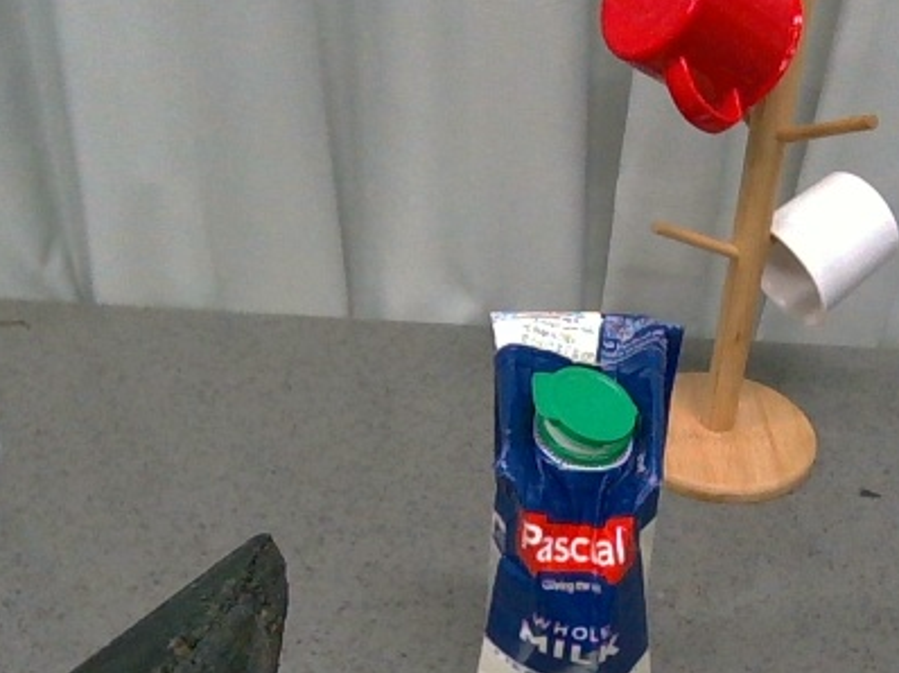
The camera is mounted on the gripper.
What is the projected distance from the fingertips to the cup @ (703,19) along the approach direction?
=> 34.4cm.
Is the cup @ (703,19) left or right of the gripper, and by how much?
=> Right 4.8cm.
